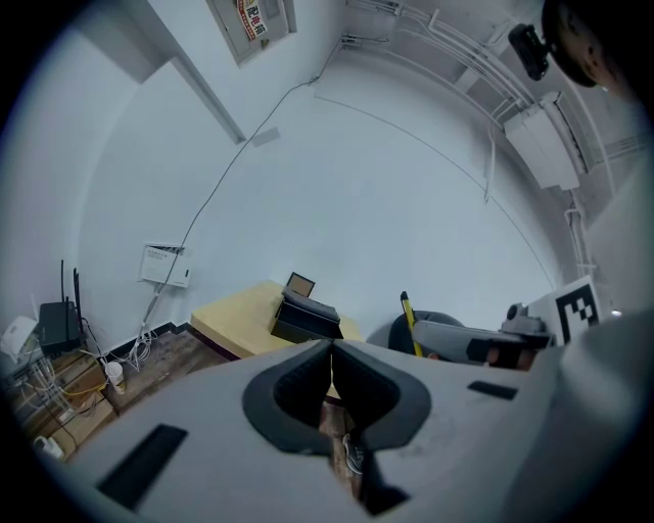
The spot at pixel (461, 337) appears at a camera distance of 10.2 centimeters.
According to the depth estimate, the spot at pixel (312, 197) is 90.4 centimeters from the camera.
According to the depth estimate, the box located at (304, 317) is 55.7 centimeters from the camera.
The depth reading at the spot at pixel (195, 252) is 87.4 centimeters.
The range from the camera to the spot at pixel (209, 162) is 68.1 centimeters.
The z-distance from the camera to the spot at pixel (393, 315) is 93.9 centimeters.
